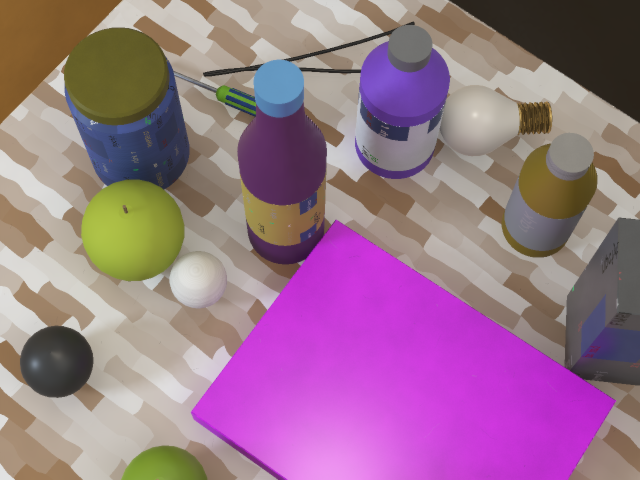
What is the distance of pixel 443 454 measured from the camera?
2.628 ft

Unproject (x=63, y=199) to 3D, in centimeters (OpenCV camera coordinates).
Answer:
(-20.2, -3.2, 89.8)

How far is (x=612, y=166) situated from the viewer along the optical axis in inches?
35.95

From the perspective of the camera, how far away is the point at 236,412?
2.660ft

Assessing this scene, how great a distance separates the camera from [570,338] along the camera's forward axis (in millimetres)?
840

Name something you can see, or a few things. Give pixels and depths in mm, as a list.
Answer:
- box (394, 382): 820 mm
- ball (56, 361): 798 mm

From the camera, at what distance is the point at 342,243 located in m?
0.859

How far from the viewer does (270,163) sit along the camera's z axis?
2.405ft

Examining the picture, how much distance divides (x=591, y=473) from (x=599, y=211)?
0.207 metres

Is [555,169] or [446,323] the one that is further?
[446,323]

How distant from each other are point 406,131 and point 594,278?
17.1cm

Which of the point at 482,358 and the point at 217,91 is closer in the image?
the point at 482,358

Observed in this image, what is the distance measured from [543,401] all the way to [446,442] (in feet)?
0.251

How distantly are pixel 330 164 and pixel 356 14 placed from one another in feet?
0.465

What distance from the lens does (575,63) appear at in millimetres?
1365

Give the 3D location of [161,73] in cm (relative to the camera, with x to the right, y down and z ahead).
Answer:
(-11.0, -11.5, 78.9)

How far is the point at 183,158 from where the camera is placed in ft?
2.911
